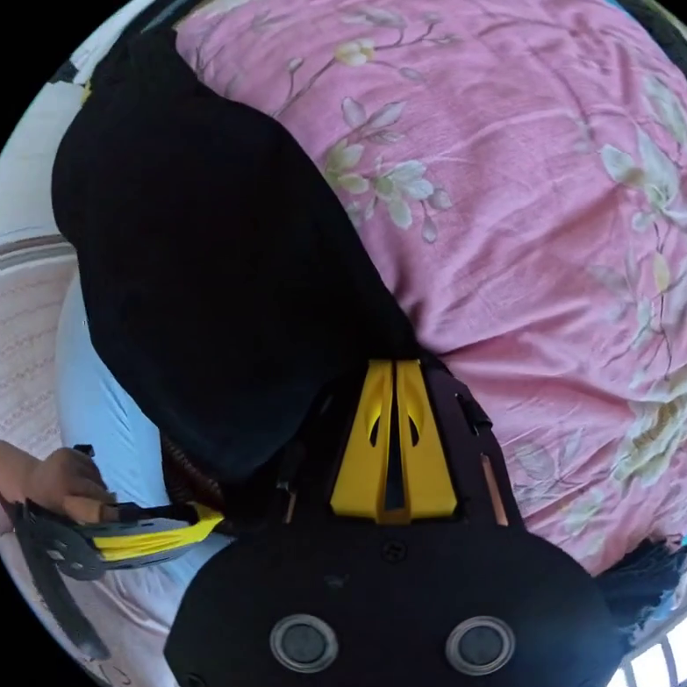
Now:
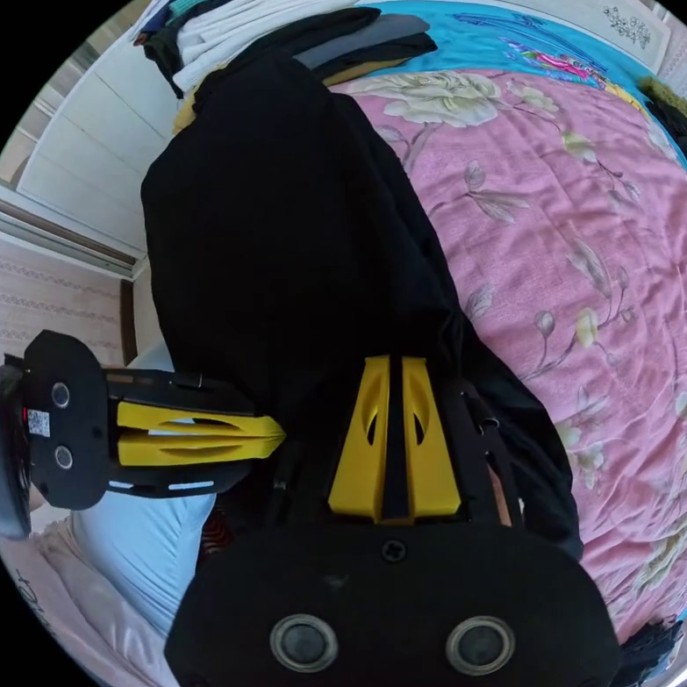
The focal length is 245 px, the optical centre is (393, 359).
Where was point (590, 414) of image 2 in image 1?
[374, 126]
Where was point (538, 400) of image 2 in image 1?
[278, 126]
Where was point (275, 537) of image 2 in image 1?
on the gripper
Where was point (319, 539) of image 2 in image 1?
on the gripper
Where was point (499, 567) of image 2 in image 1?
on the gripper
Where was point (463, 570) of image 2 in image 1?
on the gripper
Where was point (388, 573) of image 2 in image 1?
on the gripper
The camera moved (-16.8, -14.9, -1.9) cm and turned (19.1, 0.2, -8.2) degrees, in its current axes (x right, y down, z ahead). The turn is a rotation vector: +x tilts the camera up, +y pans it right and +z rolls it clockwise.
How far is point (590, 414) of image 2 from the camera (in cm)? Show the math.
Same point in image 1: (374, 126)
Lens distortion: too large to triangulate
Depth ≈ 17.2 cm
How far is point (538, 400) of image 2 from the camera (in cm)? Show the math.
Same point in image 1: (278, 126)
Lens distortion: too large to triangulate
Depth ≈ 17.0 cm
